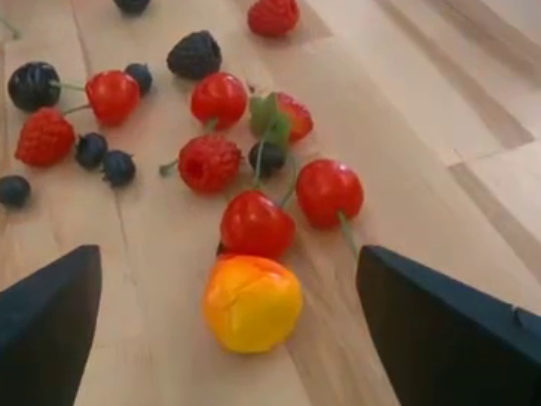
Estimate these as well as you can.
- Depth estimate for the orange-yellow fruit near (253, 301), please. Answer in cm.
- 14 centimeters
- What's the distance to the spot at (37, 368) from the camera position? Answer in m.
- 0.07 meters
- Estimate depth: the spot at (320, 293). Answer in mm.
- 173 millimeters
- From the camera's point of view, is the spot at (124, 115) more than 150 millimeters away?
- yes
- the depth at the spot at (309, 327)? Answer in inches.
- 7 inches
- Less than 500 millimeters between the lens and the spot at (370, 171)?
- yes
